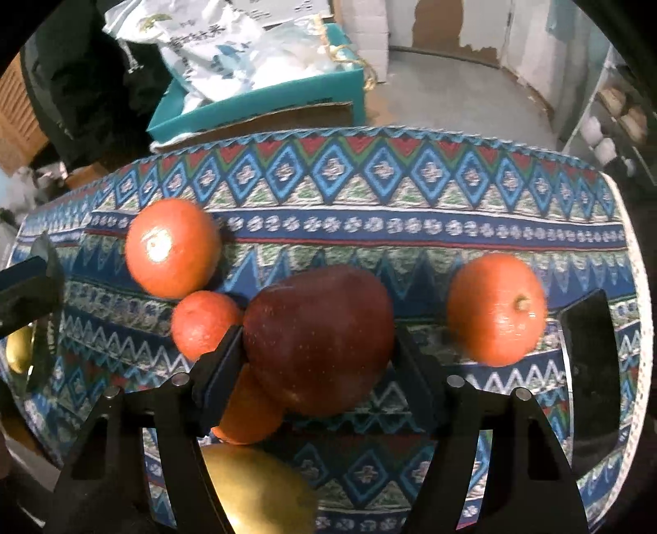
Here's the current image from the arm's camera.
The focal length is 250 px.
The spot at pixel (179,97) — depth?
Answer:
0.370 meters
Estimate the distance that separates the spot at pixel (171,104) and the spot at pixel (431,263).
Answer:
0.501 meters
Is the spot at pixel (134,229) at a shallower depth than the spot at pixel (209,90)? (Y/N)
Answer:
Y
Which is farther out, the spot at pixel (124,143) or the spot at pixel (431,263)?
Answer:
the spot at pixel (124,143)
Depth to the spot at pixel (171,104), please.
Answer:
0.346 meters
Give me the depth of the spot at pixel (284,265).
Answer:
0.170 meters
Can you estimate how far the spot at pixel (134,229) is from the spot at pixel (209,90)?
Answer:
0.338 meters
